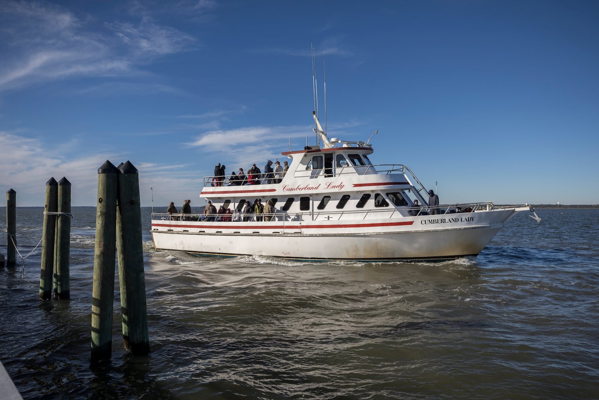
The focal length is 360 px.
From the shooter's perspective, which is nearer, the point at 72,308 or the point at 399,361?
the point at 399,361

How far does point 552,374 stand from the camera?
5684 millimetres

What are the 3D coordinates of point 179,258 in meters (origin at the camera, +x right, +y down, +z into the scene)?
(-5.71, 2.78, 17.22)

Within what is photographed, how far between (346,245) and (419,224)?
290 cm

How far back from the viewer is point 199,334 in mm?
7266

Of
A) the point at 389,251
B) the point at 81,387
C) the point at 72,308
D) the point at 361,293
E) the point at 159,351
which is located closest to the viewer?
the point at 81,387

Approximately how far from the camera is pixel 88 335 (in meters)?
7.08

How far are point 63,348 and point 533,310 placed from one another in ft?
33.7

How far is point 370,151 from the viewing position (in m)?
16.1

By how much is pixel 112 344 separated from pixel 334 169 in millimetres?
10841

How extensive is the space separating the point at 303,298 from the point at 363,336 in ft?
9.79

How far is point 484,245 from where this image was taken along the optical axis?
13938 mm

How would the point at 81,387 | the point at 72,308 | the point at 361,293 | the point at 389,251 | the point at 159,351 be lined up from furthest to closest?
the point at 389,251, the point at 361,293, the point at 72,308, the point at 159,351, the point at 81,387

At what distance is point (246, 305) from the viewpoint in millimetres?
9188

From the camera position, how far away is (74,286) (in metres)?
11.2

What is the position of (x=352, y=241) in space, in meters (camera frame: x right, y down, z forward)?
(2.10, 1.64, 14.33)

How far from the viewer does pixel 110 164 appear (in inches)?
227

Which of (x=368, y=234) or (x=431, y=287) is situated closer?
(x=431, y=287)

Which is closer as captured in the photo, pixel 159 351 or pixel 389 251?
pixel 159 351

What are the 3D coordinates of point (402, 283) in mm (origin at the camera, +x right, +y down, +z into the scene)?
(3287, 2649, 11562)

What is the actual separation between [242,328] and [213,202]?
38.6 ft

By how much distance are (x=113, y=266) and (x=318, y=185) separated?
10.6 m

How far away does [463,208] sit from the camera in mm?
14234
